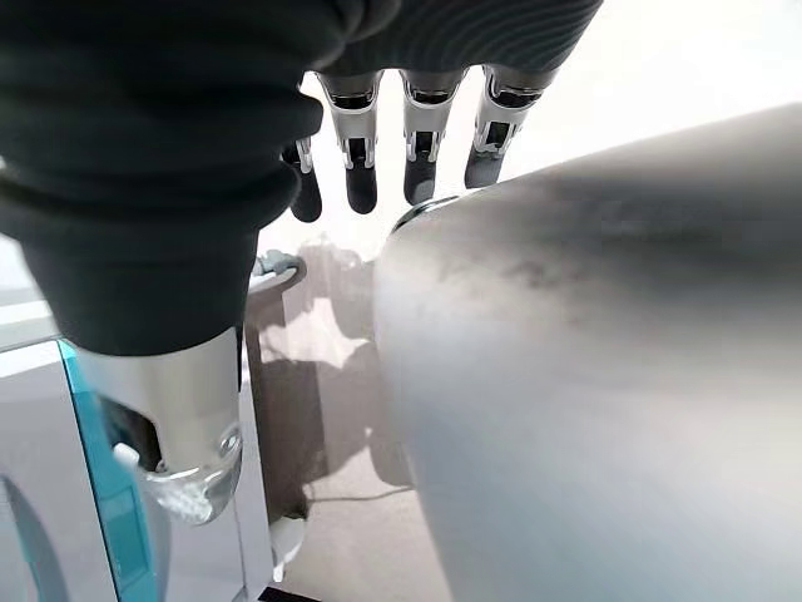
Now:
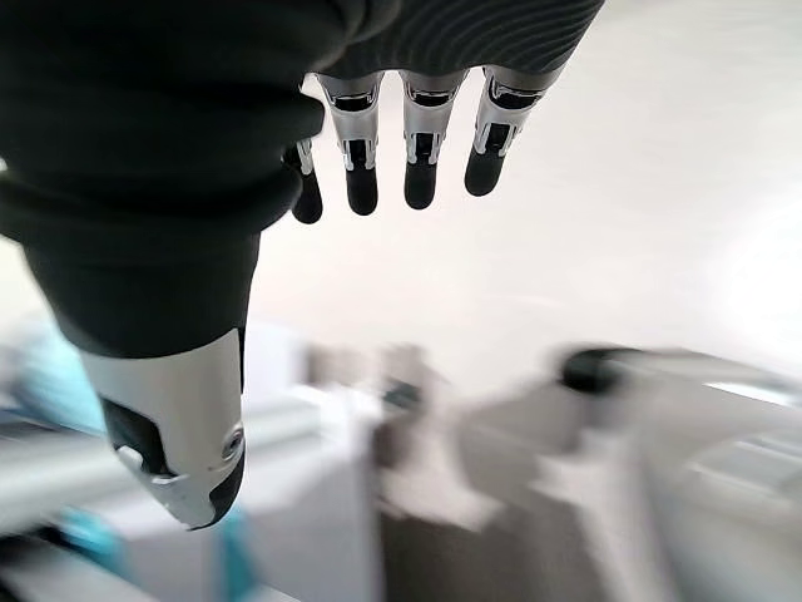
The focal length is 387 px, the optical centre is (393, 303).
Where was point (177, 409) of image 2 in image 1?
on the gripper
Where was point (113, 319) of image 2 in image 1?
on the gripper
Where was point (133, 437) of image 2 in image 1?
on the gripper
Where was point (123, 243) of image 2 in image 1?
on the gripper
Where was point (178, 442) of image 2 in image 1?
on the gripper
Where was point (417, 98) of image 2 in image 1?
on the gripper
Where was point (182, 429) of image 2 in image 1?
on the gripper
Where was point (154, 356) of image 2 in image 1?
on the gripper
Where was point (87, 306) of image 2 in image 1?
on the gripper
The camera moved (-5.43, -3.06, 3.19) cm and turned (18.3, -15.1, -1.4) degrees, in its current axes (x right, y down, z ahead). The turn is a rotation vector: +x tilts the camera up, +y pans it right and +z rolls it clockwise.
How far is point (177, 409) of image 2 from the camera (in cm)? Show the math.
Same point in image 1: it moves with the camera, so can't triangulate
Depth by eye ~ 6.1 cm
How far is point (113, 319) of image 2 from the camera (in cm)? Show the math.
Same point in image 1: it moves with the camera, so can't triangulate
Depth by eye ~ 5.2 cm
